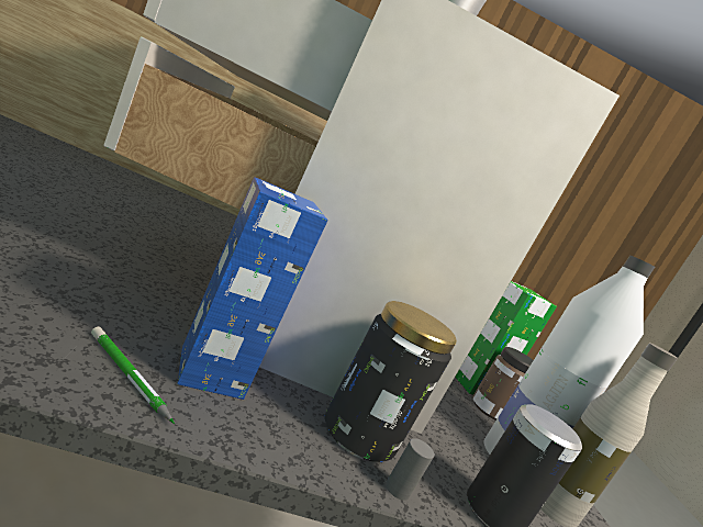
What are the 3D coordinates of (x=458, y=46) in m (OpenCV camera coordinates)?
(0.109, -0.221, 0.468)

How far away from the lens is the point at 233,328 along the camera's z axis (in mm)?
446

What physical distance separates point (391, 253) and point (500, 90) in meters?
0.205

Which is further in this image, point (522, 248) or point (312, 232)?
point (522, 248)

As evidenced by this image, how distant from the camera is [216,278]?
1.503 ft

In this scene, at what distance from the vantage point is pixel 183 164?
0.517 m

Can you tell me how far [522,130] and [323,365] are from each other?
34.8cm

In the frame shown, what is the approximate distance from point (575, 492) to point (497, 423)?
0.408 feet

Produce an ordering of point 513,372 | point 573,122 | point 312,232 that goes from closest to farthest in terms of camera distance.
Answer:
point 312,232 < point 573,122 < point 513,372

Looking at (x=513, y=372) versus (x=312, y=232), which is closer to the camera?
(x=312, y=232)

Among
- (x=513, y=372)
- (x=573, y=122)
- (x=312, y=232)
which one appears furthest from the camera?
(x=513, y=372)

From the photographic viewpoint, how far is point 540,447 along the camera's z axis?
1.444ft

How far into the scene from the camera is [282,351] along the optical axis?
548mm

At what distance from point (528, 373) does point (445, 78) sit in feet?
1.268

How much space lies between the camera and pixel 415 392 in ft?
1.496

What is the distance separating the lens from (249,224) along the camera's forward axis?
41.4cm

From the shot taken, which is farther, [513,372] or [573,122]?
[513,372]

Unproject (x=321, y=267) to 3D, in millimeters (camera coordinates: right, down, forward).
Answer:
(-34, 4, 523)

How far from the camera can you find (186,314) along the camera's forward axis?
58.9 centimetres

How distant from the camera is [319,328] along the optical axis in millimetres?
542

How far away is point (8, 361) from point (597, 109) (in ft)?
1.988

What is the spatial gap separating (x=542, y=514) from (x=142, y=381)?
18.42 inches

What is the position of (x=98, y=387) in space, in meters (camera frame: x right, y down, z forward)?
(-0.221, 0.108, 0.401)
